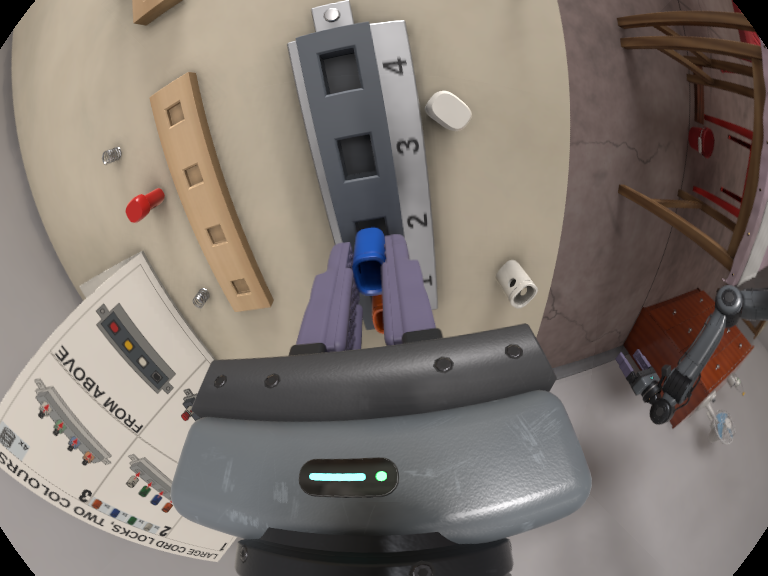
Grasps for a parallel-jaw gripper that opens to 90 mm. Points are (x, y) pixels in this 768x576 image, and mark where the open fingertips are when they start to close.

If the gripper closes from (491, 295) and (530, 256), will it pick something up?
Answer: Yes

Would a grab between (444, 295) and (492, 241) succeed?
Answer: No

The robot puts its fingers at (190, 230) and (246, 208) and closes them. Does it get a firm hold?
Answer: Yes

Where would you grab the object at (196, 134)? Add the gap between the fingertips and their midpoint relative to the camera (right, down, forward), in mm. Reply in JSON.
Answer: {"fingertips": [[181, 214], [242, 191]], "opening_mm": 63, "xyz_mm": [-133, -64, 171]}

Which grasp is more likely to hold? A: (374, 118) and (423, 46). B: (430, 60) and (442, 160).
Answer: B

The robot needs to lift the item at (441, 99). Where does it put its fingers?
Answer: [[419, 134], [460, 88]]

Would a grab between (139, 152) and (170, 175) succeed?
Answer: No

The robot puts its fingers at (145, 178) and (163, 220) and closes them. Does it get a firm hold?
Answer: Yes

